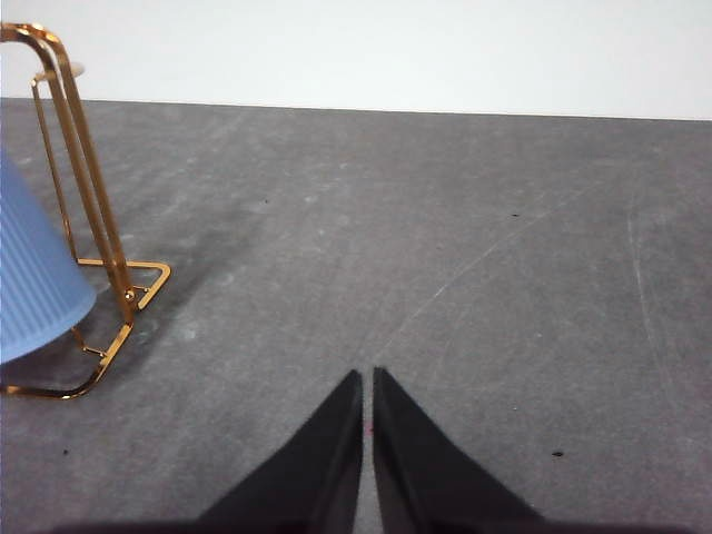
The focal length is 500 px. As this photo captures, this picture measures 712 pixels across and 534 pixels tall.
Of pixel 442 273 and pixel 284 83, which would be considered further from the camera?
pixel 284 83

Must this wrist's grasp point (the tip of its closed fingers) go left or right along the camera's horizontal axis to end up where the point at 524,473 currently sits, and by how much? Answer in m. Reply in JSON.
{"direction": "right", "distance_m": 0.073}

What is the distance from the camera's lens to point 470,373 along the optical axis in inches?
11.20

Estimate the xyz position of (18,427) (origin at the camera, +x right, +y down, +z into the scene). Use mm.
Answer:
(-176, 83, 255)

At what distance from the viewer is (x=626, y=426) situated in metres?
0.25

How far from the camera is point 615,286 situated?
0.35 m

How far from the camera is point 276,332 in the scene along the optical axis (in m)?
0.32

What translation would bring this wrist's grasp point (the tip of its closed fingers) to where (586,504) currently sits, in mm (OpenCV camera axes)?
(96, 74, 96)

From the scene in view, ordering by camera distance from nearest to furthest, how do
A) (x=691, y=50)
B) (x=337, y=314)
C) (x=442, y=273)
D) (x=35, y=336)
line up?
(x=35, y=336) < (x=337, y=314) < (x=442, y=273) < (x=691, y=50)

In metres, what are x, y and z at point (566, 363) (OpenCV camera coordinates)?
(0.116, 0.056, 0.290)

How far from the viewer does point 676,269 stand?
36.8cm

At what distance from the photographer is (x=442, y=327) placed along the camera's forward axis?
0.32 meters

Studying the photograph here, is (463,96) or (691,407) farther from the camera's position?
(463,96)

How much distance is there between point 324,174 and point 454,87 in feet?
0.86

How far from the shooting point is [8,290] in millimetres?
227

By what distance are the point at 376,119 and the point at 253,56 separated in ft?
0.63

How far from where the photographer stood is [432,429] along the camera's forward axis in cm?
9.1

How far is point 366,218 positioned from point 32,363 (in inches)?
10.35

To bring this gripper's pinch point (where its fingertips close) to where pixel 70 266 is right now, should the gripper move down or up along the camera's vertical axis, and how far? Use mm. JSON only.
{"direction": "up", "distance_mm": 29}

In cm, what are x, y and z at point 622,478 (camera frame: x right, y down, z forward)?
(11.7, 9.7, 22.9)

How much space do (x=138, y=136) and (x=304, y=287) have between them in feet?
1.27

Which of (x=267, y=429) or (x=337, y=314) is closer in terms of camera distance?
(x=267, y=429)

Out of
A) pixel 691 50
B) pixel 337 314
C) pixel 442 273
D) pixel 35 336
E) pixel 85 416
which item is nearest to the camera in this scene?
pixel 35 336

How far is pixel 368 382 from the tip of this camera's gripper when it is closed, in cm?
16.1

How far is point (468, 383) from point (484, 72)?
503 millimetres

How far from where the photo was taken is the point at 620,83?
25.29 inches

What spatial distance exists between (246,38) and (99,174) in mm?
469
